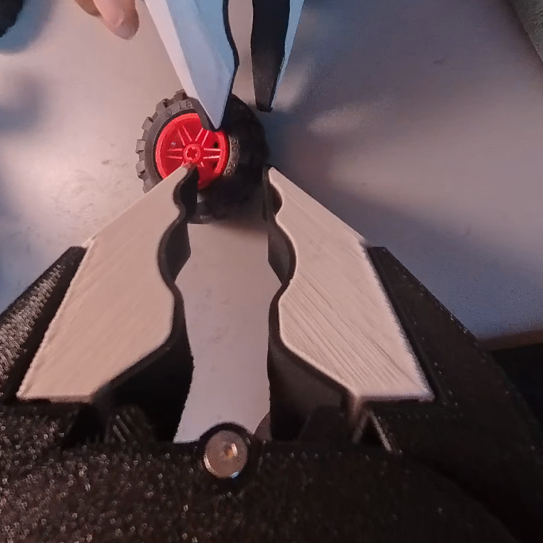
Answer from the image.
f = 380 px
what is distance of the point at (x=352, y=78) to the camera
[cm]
Approximately 15.0cm.
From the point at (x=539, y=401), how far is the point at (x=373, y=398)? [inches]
About 3.8in.
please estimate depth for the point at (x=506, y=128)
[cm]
Approximately 14.3cm.
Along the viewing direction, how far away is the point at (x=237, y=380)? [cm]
Its depth is about 17.8cm.
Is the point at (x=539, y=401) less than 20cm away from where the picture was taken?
yes
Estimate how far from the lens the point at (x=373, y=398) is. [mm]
69mm from the camera.
